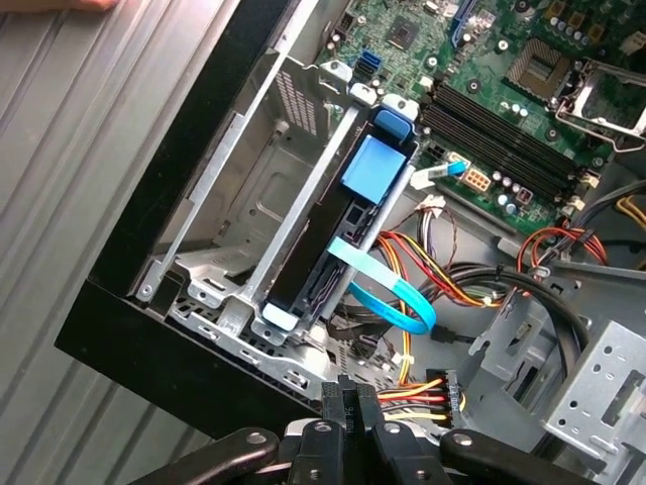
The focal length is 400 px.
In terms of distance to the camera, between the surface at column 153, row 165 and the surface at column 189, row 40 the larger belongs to the surface at column 189, row 40.
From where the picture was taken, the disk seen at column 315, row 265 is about 19 cm away.
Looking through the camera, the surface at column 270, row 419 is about 18 cm away.
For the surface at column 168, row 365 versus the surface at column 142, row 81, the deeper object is the surface at column 142, row 81.
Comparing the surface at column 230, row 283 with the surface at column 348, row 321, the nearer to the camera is the surface at column 230, row 283.
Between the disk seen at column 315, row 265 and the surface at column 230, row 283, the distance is 6 cm.
